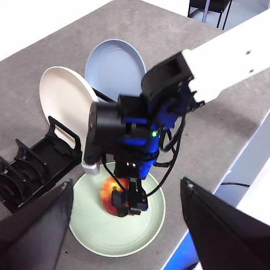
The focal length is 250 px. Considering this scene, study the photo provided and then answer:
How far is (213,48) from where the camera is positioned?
1.013ft

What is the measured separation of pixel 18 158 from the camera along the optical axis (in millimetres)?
586

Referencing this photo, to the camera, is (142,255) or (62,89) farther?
(62,89)

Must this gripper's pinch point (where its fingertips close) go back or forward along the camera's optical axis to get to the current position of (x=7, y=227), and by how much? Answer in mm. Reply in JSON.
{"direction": "back", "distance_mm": 50}

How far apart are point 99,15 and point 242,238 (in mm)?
1097

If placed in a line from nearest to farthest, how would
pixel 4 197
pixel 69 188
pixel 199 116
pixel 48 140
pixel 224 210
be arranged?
pixel 224 210 < pixel 69 188 < pixel 4 197 < pixel 48 140 < pixel 199 116

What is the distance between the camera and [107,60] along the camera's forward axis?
0.665 meters

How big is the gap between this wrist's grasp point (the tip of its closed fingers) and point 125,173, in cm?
31.5

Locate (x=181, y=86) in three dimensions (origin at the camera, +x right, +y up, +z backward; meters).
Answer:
(0.055, 0.058, -0.308)

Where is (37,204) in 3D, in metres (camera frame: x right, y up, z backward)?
(-0.038, -0.027, -0.099)

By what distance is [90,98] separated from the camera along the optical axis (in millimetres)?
514

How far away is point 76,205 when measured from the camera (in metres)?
0.534

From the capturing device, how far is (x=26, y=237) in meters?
0.083

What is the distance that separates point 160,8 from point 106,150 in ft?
2.885

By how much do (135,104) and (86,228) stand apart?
300 millimetres

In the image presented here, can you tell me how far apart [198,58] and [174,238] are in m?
0.357

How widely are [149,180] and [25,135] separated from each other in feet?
1.153

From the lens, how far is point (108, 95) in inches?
26.75

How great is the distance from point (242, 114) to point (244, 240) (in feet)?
2.259

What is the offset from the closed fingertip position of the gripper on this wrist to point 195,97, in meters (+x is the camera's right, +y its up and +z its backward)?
(0.080, 0.075, -0.191)

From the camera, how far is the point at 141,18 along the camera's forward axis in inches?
40.10

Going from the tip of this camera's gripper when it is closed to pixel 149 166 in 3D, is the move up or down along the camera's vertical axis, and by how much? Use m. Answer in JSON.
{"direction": "down", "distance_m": 0.026}

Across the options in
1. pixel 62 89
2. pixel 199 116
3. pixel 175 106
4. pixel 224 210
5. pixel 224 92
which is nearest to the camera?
pixel 224 210

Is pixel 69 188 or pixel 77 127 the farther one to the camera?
pixel 77 127

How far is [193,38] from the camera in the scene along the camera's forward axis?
93.3cm

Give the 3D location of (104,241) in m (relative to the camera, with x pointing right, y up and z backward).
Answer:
(-0.059, -0.207, -0.494)

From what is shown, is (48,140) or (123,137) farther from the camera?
(48,140)
